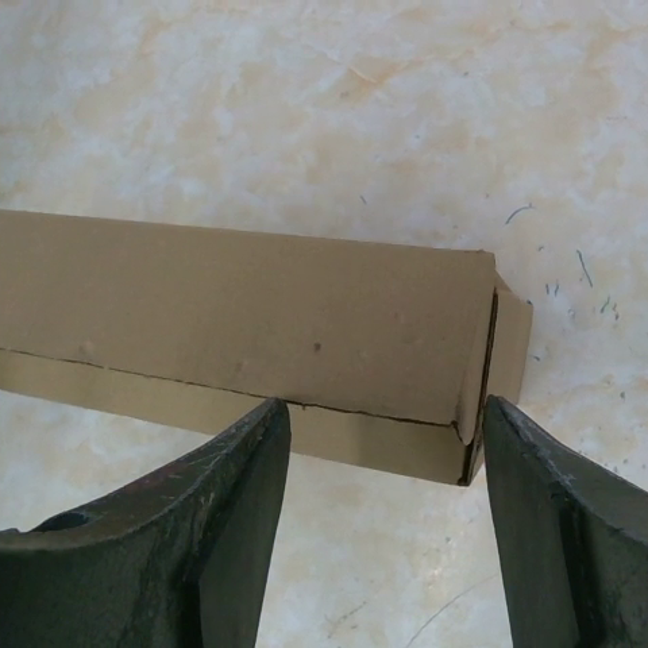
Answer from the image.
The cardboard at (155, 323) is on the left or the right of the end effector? Left.
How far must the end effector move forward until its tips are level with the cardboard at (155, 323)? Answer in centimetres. 4.2 cm.
